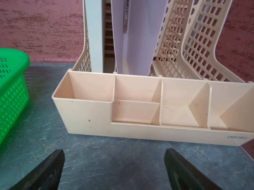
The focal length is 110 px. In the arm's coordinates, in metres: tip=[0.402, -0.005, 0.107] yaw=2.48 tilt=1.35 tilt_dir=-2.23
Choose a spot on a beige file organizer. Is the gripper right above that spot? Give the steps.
Beige file organizer: at (144, 133)
Where the gripper would land: (112, 186)
Offset right in the picture: about 0.054 m
Offset up in the picture: about 0.064 m
Picture right, in the arm's axes = (cos(yaw), sin(yaw)) = (cos(2.48), sin(2.48)) = (-0.789, 0.614)
Picture up, in the arm's axes = (-sin(yaw), cos(yaw)) = (-0.614, -0.789)
Move = offset right * picture right + offset up * picture up = 0.054 * (-0.789, 0.614) + 0.064 * (-0.614, -0.789) = (-0.082, -0.017) m
Target = tip + move = (0.402, -0.005) + (-0.082, -0.017) = (0.320, -0.022) m
Distance to move = sqrt((-0.082)^2 + (-0.017)^2) = 0.084 m
Lined up (within 0.02 m)? 0.084 >= 0.02, so no
